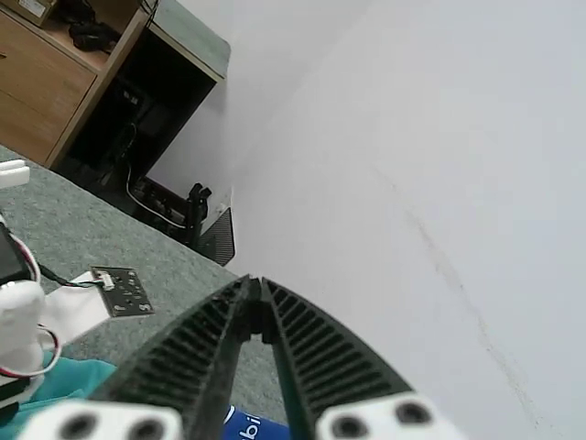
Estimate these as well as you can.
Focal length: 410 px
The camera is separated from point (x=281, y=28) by 1.69m.
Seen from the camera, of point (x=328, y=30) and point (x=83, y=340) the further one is point (x=328, y=30).
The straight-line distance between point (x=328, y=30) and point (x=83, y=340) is 1.49m.
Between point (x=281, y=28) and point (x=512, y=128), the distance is 1.21m.
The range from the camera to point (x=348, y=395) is 0.08m.
